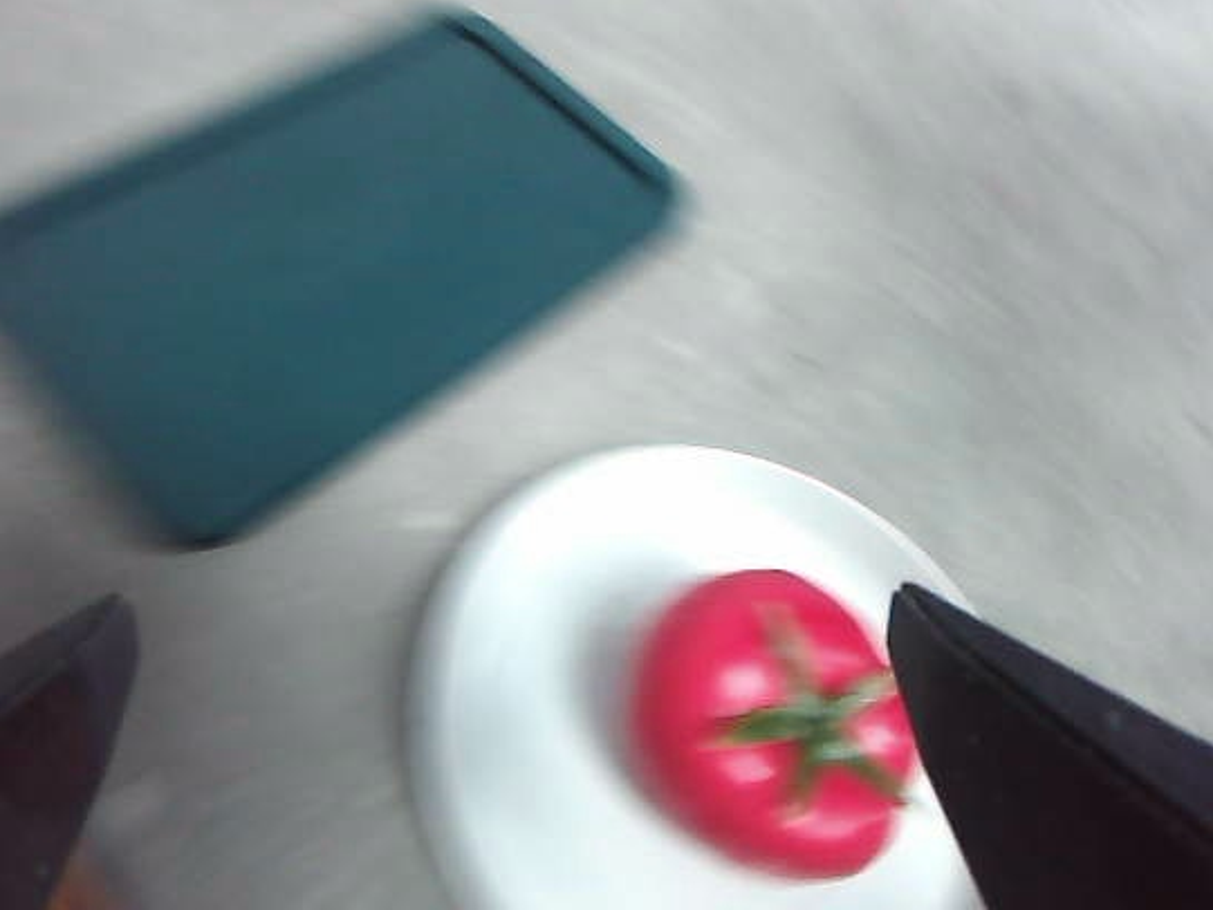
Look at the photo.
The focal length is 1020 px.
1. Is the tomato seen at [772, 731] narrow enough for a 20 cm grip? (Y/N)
Y.
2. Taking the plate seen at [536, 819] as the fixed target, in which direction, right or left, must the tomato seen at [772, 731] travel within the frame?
Left.
